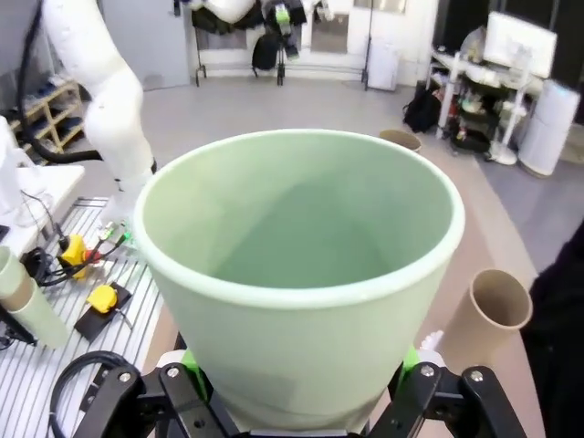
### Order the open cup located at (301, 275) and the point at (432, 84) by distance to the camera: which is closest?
the open cup located at (301, 275)

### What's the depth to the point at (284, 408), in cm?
8.0 cm

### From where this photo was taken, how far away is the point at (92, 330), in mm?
586 mm

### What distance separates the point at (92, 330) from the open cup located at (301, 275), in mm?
648 mm

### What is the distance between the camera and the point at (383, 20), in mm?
3253 mm

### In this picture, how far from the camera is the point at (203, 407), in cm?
8.1 cm

